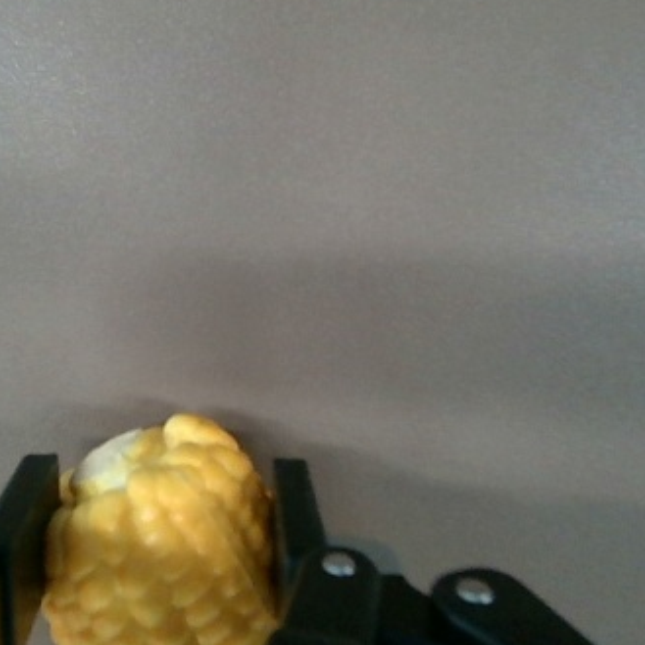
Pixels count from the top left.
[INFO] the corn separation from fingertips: 3.0 cm
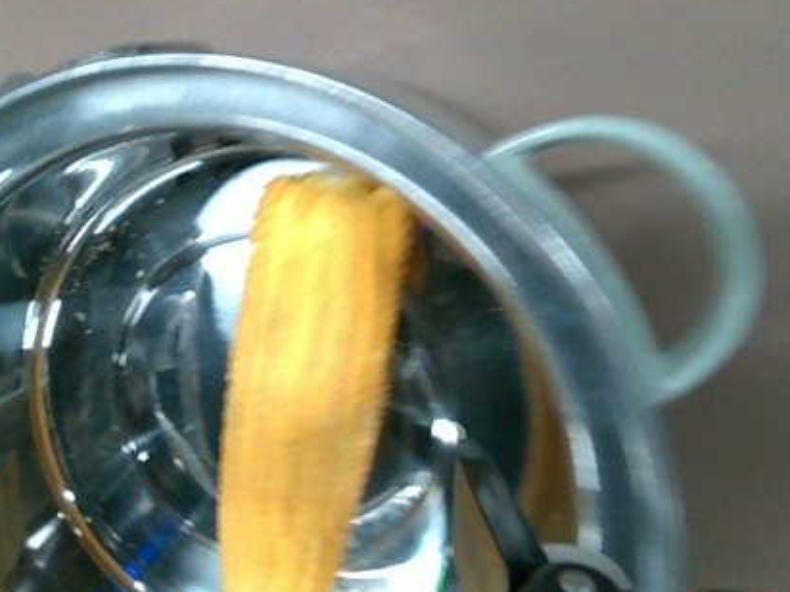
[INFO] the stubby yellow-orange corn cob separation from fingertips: 5.7 cm
